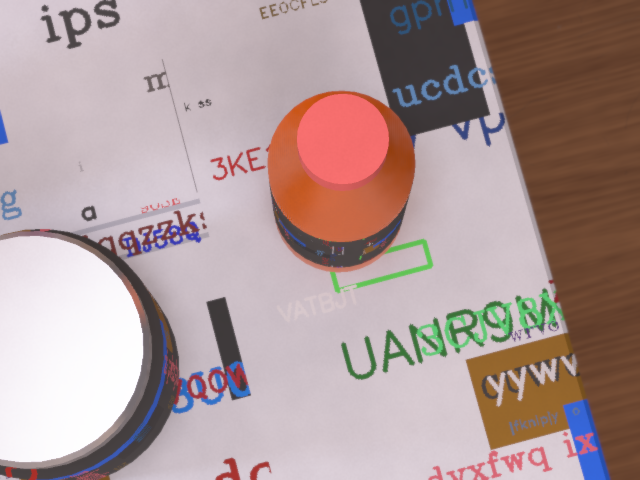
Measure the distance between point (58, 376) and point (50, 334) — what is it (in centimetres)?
1.5

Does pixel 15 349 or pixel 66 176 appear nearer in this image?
pixel 15 349

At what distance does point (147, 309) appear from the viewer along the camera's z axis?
0.681 metres

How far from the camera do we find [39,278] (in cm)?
66.5

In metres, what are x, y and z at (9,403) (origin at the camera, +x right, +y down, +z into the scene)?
(-0.105, 0.055, 0.659)

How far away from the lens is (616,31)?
1602 mm

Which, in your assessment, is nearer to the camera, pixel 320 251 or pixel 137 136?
pixel 320 251

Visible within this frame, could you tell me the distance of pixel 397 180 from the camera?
2.179ft

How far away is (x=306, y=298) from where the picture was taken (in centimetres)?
76.7

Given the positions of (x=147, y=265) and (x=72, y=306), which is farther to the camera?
(x=147, y=265)

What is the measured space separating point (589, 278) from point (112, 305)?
3.130ft

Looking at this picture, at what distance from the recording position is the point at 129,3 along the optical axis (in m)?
0.785

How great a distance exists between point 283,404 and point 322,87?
12.8 centimetres

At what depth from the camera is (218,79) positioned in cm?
78.0

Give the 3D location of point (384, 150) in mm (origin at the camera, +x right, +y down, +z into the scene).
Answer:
(21, -29, 633)

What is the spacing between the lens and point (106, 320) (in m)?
0.663

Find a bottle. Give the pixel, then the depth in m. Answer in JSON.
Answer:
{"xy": [340, 179], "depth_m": 0.632}

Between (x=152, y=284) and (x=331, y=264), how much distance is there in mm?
74
